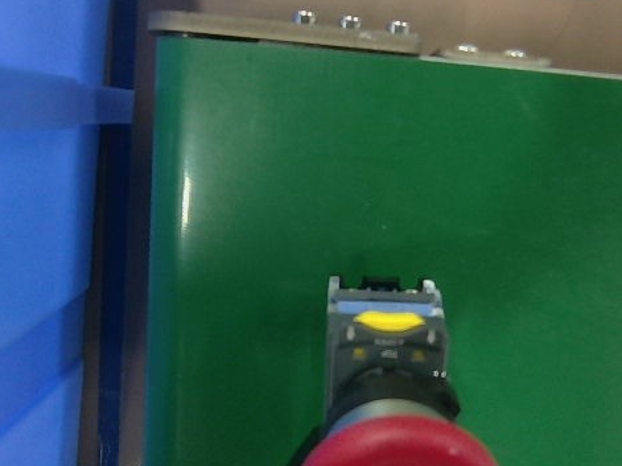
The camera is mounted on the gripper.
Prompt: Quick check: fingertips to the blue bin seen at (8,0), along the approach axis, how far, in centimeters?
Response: 0.5 centimeters

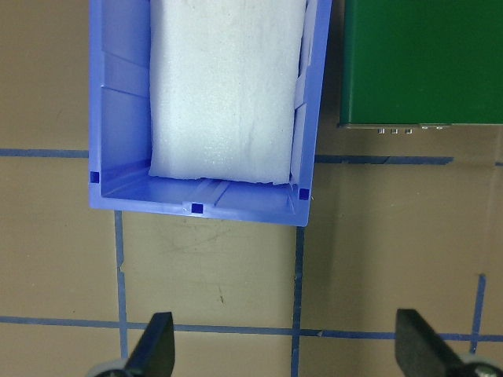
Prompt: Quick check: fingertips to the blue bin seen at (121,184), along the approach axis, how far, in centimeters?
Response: 21.0 centimeters

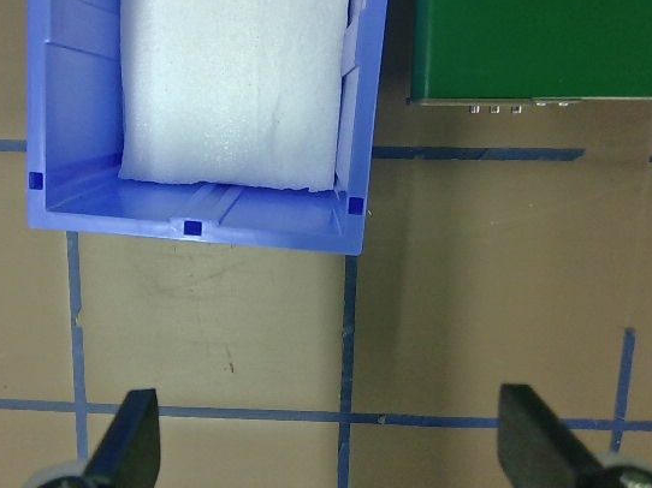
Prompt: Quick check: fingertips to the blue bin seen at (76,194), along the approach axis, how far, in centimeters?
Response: 20.9 centimeters

